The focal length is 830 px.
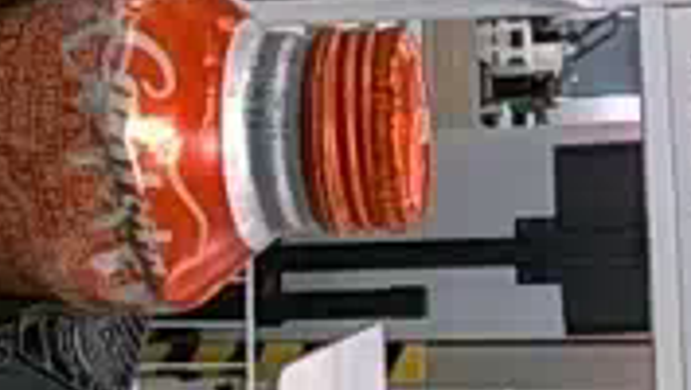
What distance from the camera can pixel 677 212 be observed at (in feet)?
1.500

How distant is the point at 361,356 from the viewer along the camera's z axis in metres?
1.577

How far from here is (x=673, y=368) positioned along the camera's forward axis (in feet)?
1.501

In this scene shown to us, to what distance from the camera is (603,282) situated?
1.362m

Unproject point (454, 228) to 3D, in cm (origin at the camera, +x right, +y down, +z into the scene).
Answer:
(29.8, 8.8, 221.5)

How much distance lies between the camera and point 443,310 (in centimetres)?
220.9

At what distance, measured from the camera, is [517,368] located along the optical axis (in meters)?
2.034

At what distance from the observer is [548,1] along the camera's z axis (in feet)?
1.519

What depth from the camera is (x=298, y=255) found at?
1470 mm

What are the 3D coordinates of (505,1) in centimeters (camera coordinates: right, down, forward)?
(9.8, -11.8, 49.3)

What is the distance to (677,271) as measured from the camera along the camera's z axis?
45.7 cm
